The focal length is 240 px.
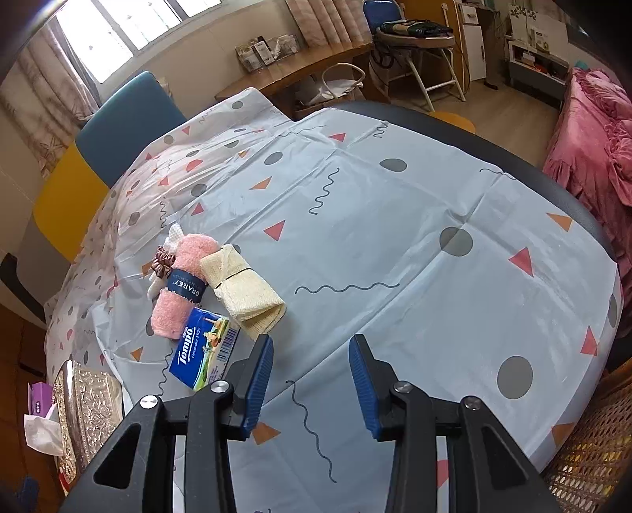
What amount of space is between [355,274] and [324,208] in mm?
89

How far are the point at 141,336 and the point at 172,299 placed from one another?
124 mm

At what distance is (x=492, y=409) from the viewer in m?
0.11

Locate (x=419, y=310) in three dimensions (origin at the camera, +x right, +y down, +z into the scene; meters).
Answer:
(0.081, 0.026, 0.166)

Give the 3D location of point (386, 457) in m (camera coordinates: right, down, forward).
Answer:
(0.051, 0.123, 0.124)

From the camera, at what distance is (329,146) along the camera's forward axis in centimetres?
29.8

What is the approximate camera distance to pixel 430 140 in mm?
243

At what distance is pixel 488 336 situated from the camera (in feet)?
0.44

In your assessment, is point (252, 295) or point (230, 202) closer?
point (252, 295)

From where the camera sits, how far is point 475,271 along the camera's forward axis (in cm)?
16.0

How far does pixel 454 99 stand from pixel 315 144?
1.50 meters

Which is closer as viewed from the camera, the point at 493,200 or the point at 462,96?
the point at 493,200

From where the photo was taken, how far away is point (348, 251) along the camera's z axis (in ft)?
0.70

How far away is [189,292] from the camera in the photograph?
0.777ft

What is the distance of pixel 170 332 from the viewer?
215mm

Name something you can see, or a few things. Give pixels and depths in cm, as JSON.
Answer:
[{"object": "blue Tempo tissue pack", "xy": [204, 353], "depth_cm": 18.8}, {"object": "pink towel roll", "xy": [184, 284], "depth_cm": 23.4}, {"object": "brown scrunchie", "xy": [158, 264], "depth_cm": 26.2}, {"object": "patterned tablecloth", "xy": [395, 221], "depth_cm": 21.0}, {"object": "folded beige cloth", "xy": [245, 292], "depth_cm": 20.0}]

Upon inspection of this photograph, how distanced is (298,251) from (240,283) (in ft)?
0.21

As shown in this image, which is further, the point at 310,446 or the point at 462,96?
the point at 462,96
